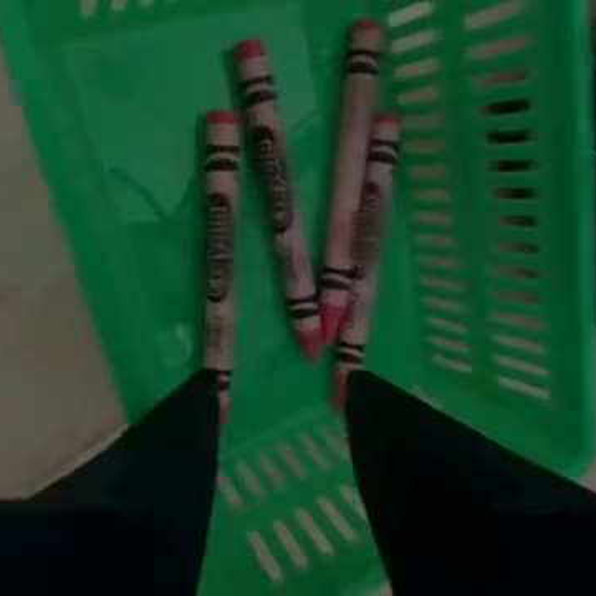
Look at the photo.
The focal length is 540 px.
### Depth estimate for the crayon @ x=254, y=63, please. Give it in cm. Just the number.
14.0

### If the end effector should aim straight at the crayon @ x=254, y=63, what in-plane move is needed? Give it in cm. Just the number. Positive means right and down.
[-0.6, -6.6]

